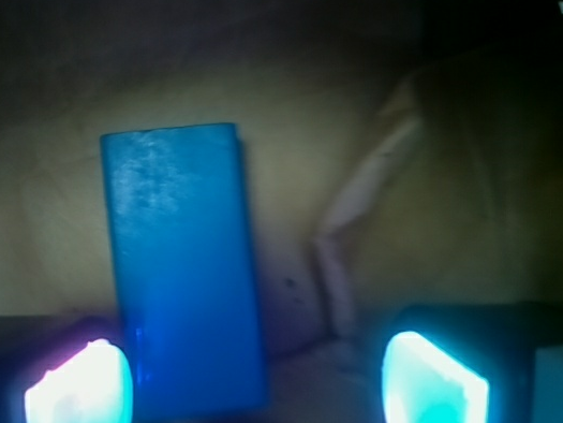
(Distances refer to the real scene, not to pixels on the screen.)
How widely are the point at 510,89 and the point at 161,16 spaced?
0.098 metres

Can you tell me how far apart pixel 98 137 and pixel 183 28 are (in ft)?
0.114

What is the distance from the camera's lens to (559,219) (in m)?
0.102

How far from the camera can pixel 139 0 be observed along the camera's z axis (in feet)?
0.274

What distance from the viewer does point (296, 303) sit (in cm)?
8.9

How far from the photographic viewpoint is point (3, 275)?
2.96 inches

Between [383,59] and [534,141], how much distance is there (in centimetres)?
5.1

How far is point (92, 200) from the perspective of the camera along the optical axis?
8.0 centimetres

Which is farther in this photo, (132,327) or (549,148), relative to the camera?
(549,148)

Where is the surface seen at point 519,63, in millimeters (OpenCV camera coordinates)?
(69, -42, 102)

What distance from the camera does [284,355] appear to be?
3.46 inches

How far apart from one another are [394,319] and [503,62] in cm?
7.8

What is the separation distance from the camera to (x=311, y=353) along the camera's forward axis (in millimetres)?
89

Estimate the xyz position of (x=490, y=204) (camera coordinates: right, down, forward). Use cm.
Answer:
(5.8, -0.2, 10.0)

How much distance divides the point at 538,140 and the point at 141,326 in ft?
0.385

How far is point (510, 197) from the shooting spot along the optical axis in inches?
3.98

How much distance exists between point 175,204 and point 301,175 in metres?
0.032

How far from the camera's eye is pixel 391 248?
92 millimetres

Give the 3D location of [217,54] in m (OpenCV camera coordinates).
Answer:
(-0.016, -0.039, 0.087)
